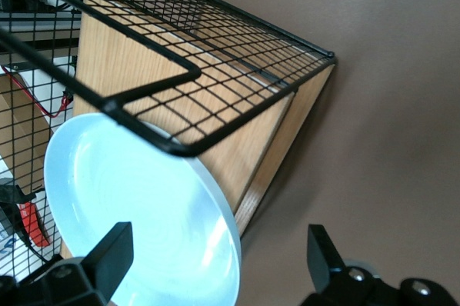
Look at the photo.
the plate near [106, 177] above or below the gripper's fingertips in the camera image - above
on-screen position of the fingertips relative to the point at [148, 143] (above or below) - below
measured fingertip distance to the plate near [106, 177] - 13 cm
